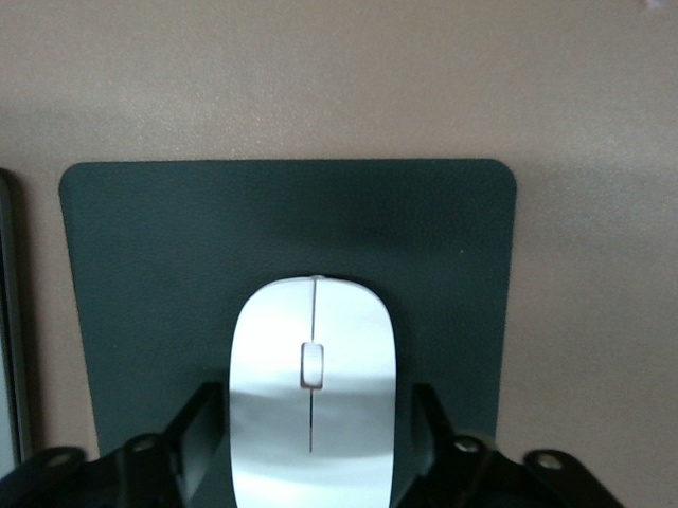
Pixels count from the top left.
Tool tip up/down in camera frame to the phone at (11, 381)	up
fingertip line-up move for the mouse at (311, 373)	left 0.0 cm, up 2.4 cm
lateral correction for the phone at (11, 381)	left
